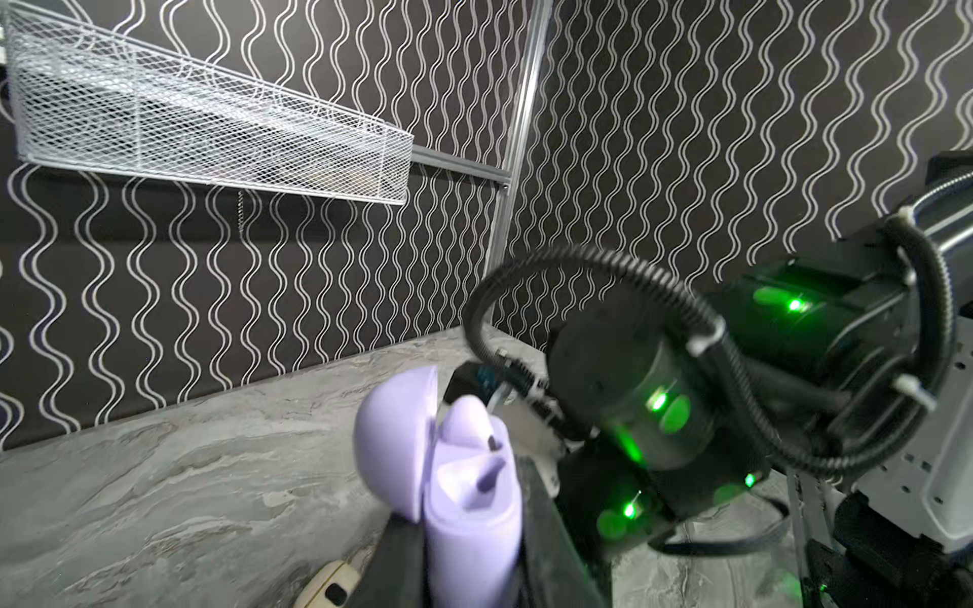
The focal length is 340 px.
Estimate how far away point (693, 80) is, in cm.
67.0
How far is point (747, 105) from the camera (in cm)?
61.9
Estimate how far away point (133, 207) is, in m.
0.426
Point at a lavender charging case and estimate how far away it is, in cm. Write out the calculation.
Pixel: (441, 473)
Endpoints: (404, 516), (512, 453)
Span in the image = sqrt((512 - 404)^2 + (516 - 453)^2) = 125 px
Actual span ≈ 2.6 cm
Depth = focal length * actual span / span in the image = 340 * 2.6 / 125 = 7.1 cm
